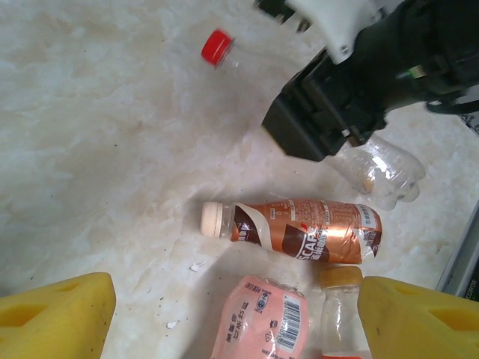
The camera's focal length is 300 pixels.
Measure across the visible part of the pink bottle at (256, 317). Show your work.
Actual size ≈ 6.8 cm
Opposite edges: (221, 317), (307, 317)
Apparent size = 307 − 221 = 86 px
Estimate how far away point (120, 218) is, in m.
0.270
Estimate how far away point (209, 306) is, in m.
0.266
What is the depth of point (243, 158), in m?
0.325
